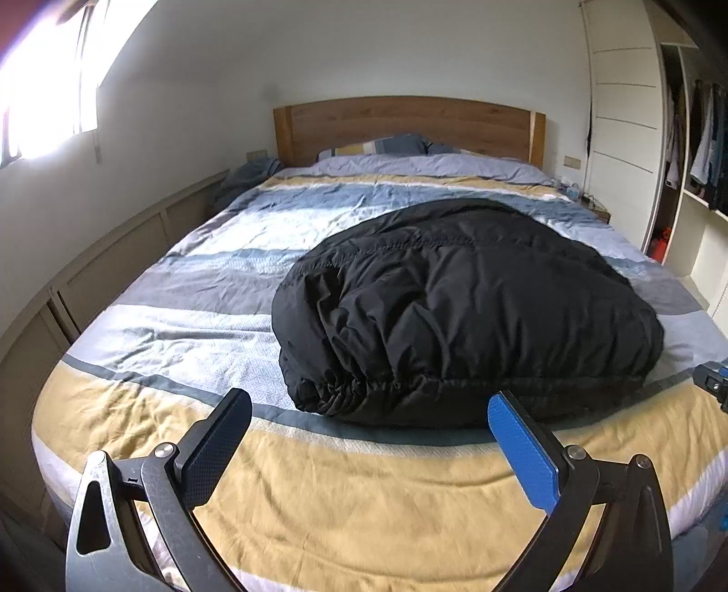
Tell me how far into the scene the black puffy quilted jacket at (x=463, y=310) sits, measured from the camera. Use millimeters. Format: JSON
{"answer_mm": 235}
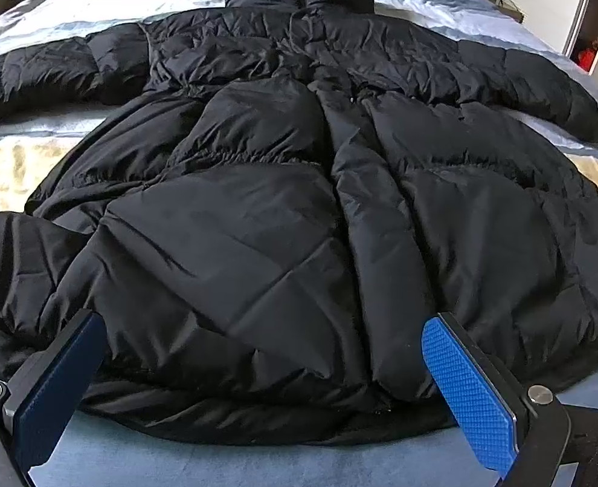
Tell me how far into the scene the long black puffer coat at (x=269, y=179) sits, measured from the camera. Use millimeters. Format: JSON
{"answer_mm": 254}
